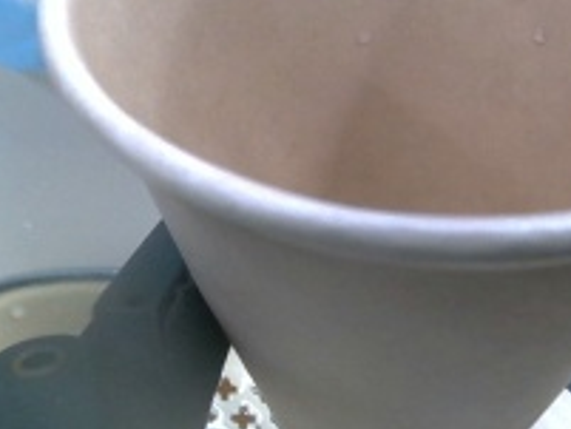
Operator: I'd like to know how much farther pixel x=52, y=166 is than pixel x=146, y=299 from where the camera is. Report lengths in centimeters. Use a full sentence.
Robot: The extra depth of pixel x=52, y=166 over pixel x=146, y=299 is 15.1 centimetres.
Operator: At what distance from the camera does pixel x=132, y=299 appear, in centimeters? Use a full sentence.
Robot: Pixel x=132, y=299 sits 8.0 centimetres from the camera.
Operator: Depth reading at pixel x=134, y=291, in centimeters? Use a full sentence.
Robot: The distance between the lens and pixel x=134, y=291 is 8.1 centimetres.
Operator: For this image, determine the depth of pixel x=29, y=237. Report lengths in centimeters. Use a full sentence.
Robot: The photo places pixel x=29, y=237 at a depth of 26.5 centimetres.
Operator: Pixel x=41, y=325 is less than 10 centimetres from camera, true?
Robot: No
